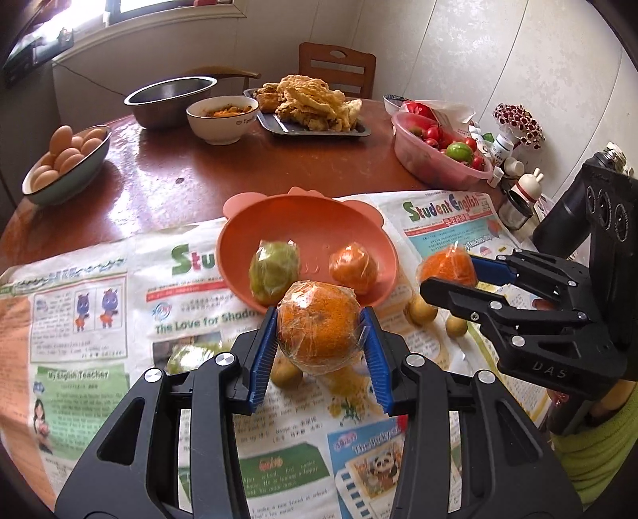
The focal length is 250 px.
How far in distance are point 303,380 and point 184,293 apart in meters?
0.12

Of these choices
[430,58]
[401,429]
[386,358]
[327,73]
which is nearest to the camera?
[386,358]

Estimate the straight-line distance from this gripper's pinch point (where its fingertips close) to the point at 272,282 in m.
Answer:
0.05

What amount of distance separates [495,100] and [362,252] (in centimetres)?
91.2

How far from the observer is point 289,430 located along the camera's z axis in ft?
0.45

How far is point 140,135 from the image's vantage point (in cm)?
33.0

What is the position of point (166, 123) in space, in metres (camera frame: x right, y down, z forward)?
(-0.268, -0.232, 0.326)

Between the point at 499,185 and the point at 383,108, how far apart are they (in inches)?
15.89

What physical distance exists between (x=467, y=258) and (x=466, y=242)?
0.670ft

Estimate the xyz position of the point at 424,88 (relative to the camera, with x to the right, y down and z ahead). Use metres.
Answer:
(0.458, -0.724, 0.809)

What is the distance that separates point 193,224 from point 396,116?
364 millimetres

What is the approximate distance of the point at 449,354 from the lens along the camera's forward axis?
0.639 feet

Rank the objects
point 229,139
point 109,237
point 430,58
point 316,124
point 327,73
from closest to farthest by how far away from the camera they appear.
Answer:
point 109,237, point 229,139, point 316,124, point 430,58, point 327,73

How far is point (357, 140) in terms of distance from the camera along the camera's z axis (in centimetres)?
42.6

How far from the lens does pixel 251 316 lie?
0.18 meters

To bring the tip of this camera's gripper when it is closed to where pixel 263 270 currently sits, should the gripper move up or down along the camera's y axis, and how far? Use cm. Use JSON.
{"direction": "up", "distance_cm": 2.4}

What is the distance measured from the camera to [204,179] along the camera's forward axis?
277mm

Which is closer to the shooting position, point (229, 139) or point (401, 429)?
point (401, 429)

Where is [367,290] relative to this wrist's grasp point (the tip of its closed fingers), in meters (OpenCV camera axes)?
(0.040, -0.007, 0.067)

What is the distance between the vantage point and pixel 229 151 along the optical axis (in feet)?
1.07

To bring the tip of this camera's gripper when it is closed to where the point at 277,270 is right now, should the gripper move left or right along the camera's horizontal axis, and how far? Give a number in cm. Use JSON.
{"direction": "left", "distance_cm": 2.8}

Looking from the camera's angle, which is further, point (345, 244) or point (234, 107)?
point (234, 107)

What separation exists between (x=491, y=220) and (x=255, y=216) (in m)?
0.39

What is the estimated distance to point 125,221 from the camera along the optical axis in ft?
0.70

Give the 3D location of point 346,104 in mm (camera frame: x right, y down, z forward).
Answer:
(57, -315, 443)

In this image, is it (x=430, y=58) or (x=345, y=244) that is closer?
(x=345, y=244)

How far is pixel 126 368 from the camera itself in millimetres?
131
